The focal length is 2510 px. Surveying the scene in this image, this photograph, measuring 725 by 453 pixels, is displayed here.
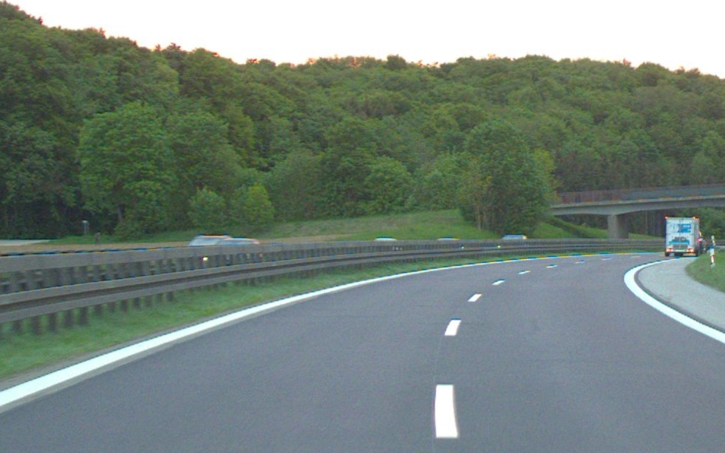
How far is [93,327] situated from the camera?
34.4m

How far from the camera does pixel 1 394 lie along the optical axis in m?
22.5

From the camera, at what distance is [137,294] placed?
120 feet

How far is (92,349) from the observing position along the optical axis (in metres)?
29.1

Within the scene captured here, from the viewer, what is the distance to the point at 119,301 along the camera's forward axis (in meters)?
34.4

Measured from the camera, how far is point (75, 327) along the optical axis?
109 feet
